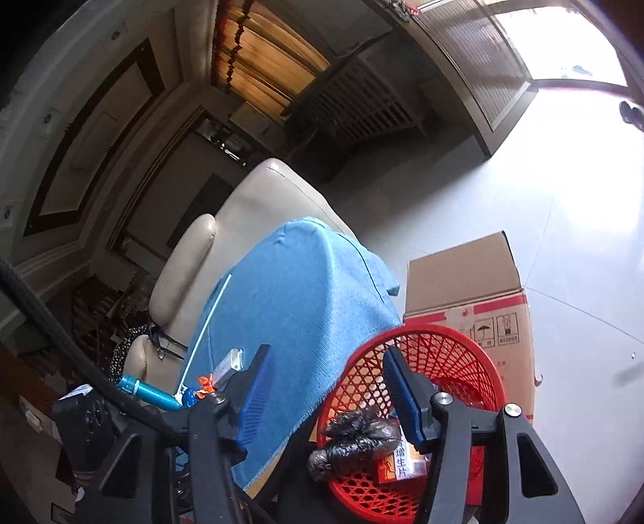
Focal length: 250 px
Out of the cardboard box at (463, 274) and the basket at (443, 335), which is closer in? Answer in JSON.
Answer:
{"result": "basket"}
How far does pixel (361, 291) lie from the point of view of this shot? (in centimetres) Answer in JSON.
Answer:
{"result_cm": 38.8}
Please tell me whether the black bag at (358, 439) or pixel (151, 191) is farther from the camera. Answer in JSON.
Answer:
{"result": "pixel (151, 191)"}
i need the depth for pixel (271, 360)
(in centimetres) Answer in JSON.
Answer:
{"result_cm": 11.0}
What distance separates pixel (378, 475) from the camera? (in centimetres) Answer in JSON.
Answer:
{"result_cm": 24.3}
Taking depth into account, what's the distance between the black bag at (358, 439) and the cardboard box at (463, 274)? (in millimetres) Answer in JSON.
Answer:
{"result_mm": 324}
